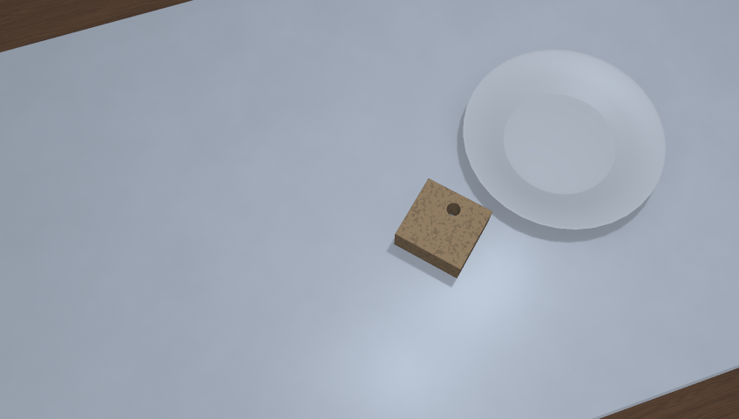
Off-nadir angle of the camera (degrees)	22°
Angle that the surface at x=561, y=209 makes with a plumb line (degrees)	66°
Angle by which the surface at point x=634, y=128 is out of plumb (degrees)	67°
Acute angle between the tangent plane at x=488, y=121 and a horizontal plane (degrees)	24°
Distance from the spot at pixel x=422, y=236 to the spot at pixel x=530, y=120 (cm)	16 centimetres
